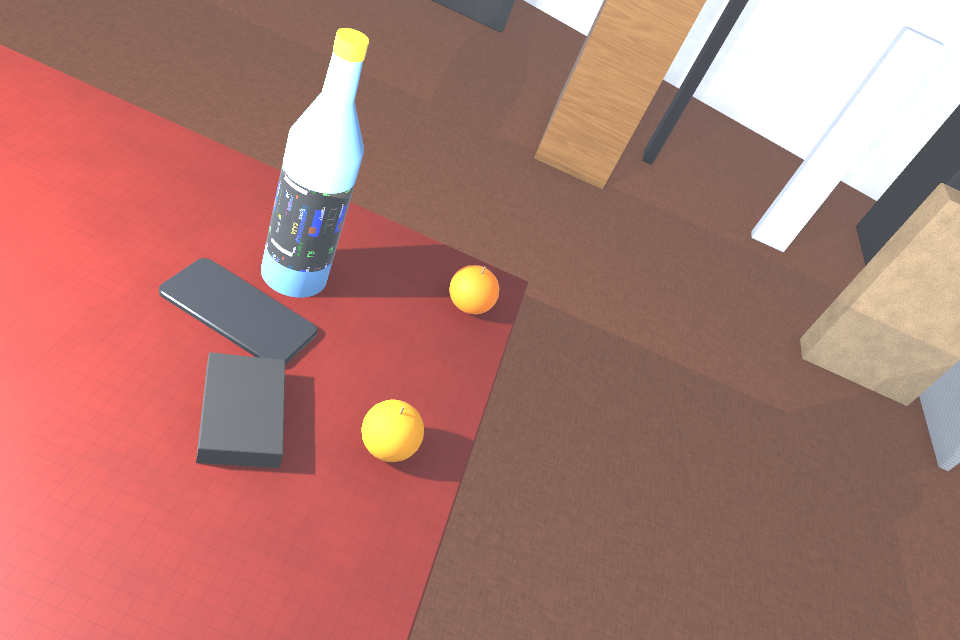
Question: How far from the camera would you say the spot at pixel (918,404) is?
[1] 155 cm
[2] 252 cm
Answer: 2

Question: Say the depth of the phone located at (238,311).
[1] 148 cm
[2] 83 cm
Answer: 2

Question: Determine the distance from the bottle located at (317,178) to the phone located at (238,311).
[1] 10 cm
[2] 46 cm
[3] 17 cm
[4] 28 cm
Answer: 3

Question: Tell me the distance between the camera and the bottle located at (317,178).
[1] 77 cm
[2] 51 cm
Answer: 1

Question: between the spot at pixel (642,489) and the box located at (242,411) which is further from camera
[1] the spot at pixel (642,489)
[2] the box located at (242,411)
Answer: 1

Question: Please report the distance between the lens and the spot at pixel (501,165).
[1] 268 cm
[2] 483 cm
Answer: 1

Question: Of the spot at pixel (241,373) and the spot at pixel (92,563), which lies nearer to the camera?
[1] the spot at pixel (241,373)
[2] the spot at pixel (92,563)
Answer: 2

